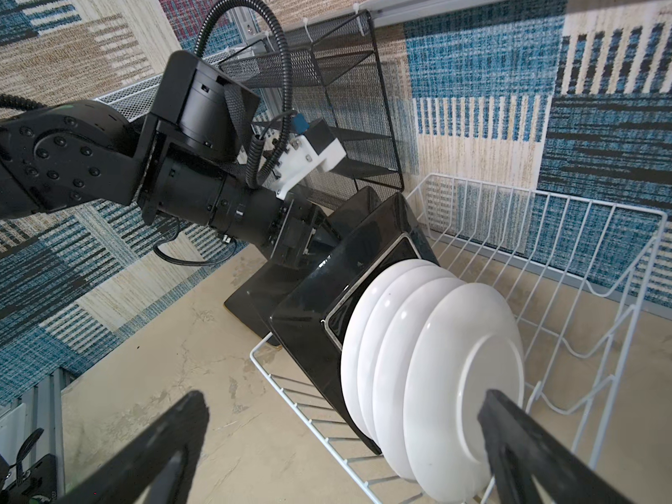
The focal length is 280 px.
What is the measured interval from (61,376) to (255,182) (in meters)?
0.71

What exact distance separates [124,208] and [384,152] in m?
0.58

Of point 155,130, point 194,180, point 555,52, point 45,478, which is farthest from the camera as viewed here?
point 45,478

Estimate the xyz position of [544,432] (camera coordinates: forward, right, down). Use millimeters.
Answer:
(72, 54, 44)

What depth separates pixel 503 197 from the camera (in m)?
0.48

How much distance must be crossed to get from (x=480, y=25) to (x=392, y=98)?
0.603ft

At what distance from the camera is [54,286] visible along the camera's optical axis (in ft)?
1.98

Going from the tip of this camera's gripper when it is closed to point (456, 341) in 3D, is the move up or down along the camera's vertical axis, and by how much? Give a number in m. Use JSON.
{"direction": "down", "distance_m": 0.026}

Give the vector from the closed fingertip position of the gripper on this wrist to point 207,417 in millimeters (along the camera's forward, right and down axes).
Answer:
(6, -46, 4)

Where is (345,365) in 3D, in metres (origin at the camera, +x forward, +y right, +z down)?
(0.280, 0.010, 0.105)

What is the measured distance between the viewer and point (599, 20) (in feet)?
0.94

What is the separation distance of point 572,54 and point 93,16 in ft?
2.51

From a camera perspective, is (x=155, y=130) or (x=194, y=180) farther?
(x=194, y=180)

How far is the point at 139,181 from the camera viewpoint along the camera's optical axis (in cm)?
21.9

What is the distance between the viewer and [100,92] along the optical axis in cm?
56.0

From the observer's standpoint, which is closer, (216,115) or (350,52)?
(216,115)

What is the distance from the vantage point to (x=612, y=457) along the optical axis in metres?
0.29

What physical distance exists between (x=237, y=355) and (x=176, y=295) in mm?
354

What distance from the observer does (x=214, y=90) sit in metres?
0.21

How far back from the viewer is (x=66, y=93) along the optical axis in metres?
0.53

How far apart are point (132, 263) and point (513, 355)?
77.4 cm

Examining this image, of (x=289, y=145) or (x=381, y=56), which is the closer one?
(x=289, y=145)

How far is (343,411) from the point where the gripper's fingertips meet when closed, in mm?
241

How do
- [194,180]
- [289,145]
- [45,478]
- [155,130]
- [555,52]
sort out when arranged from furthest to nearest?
1. [45,478]
2. [555,52]
3. [289,145]
4. [194,180]
5. [155,130]

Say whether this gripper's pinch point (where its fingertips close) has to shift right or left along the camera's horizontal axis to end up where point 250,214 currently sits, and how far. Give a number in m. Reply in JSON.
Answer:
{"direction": "left", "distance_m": 0.080}

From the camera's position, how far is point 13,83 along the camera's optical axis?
0.49 meters

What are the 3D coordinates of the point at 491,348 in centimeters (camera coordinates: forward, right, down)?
(27.0, 15.0, 8.7)
